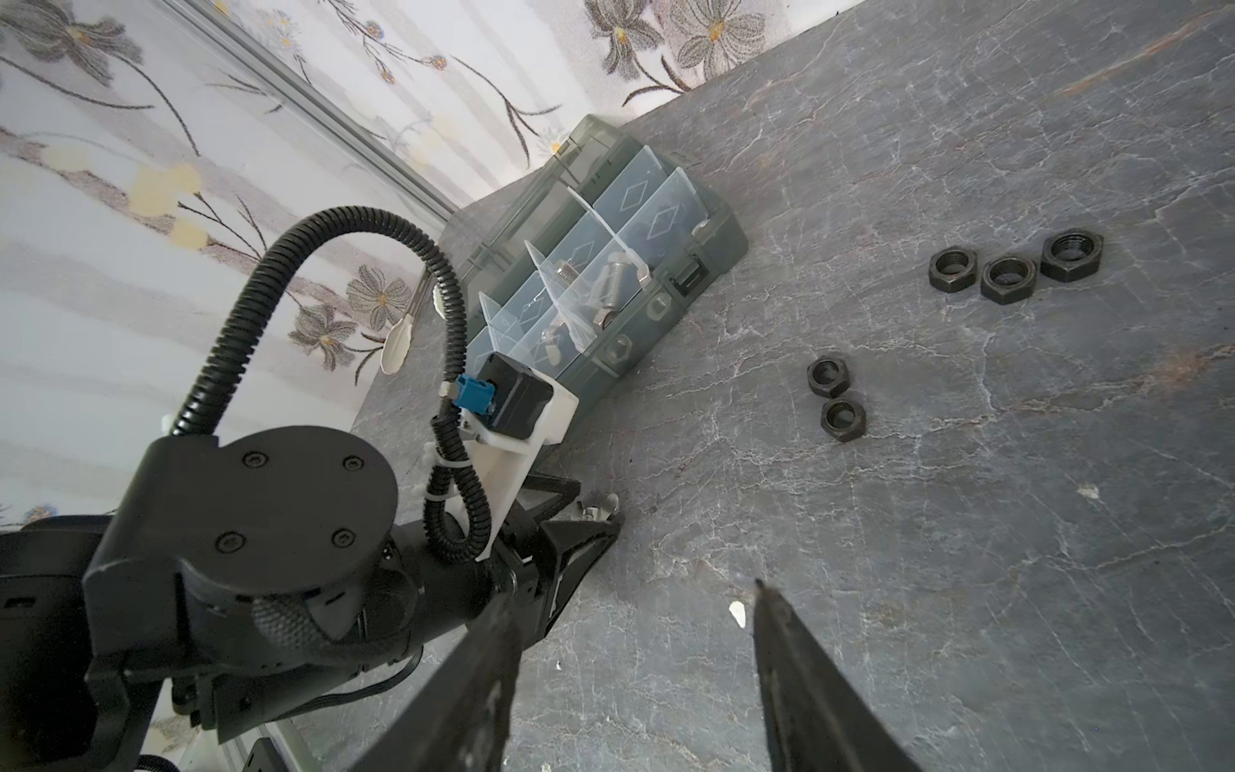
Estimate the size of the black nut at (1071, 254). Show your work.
Actual size ≈ 2.5 cm
Edges: (1067, 281), (1076, 229)
Size in the image = √((1076 − 1067)² + (281 − 229)²) = 53 px
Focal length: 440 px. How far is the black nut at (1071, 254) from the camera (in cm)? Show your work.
Distance from the camera = focal length × actual size / size in the image = 440 × 2.5 / 53 = 20.8 cm
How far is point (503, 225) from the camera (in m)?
0.63
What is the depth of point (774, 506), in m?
0.25
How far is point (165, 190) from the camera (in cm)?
57.8
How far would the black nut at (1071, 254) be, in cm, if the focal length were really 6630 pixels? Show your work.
Distance from the camera = focal length × actual size / size in the image = 6630 × 2.5 / 53 = 312.7 cm
